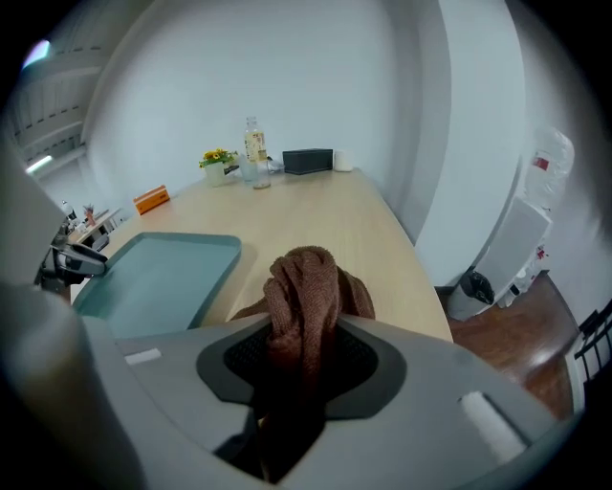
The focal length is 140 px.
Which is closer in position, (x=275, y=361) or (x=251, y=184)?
(x=275, y=361)

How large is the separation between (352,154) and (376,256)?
22.96 inches

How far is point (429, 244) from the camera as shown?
623 mm

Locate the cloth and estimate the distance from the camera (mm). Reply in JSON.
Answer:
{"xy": [304, 286], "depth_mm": 89}

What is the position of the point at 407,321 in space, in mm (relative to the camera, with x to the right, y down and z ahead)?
(91, 70, 101)

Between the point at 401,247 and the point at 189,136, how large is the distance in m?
1.403

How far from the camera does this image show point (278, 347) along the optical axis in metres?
0.074

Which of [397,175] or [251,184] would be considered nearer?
[251,184]

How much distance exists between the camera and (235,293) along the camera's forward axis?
137 mm

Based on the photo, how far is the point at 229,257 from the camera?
0.179 meters

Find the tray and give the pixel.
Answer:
(154, 278)

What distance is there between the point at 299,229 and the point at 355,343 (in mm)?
183

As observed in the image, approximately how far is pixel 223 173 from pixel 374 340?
69.3 cm

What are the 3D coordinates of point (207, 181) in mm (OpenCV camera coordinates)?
(-563, -351, 708)

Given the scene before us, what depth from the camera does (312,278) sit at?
90 millimetres

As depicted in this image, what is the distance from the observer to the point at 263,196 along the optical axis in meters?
0.377

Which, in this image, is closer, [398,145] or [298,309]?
[298,309]

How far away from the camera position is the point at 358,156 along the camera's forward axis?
0.690 meters

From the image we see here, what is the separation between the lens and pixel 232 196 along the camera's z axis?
1.328ft
